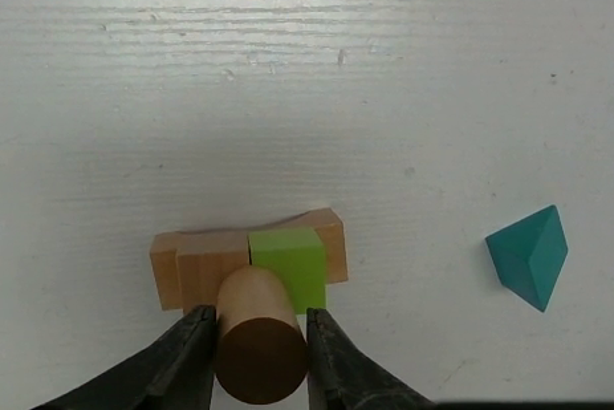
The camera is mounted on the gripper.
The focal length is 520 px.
Prompt: If the teal block at (529, 250) were moved halfway toward the tan cylinder at (260, 352), would it then be left of the tan cylinder at (260, 352) in the camera's view?
Response: no

Prompt: If detections are sorted by top-left-origin y in ascending order, which comes first, the tan cylinder at (260, 352) or the teal block at (529, 250)?
Response: the teal block

Prompt: Imagine arms parked at each side of the frame. Which arm, right or left, would need to stretch more to reach the teal block at (529, 250)?
Response: left

Prompt: Reading the photo as a north-up map, which of the tan cylinder at (260, 352) or the teal block at (529, 250) would you reach first when walking in from its southern edge?
Response: the tan cylinder

Prompt: In a depth map from this camera where larger values mean farther, would the teal block at (529, 250) have a smaller value than the tan cylinder at (260, 352)?
Response: no

